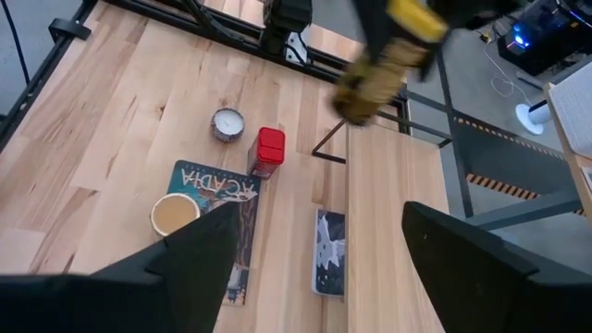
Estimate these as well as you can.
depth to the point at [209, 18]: 621 millimetres
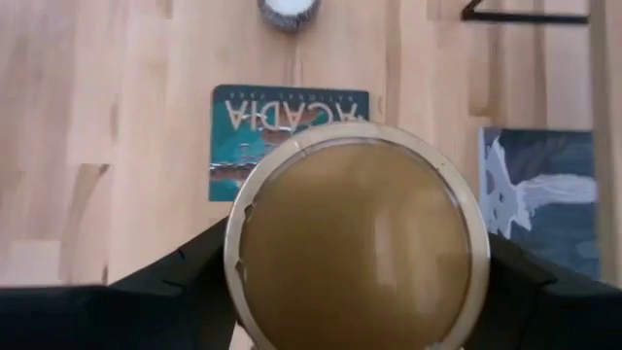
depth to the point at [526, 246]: 311 millimetres
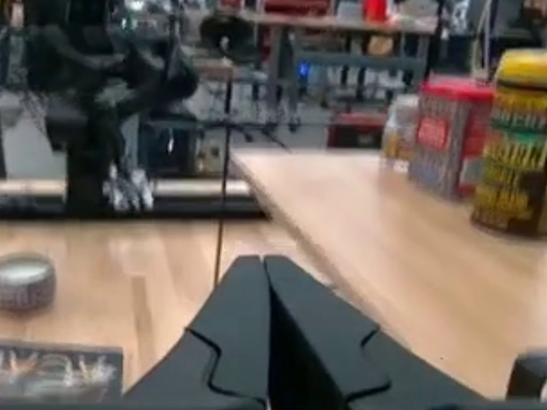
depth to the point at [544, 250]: 358 millimetres
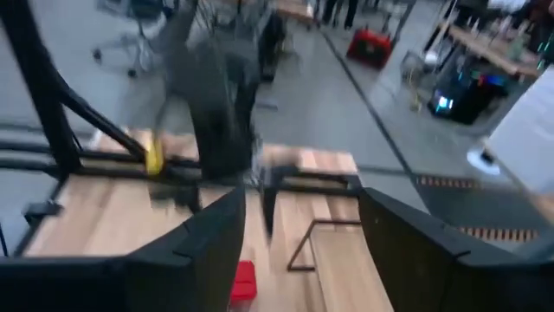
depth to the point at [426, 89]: 3426 millimetres
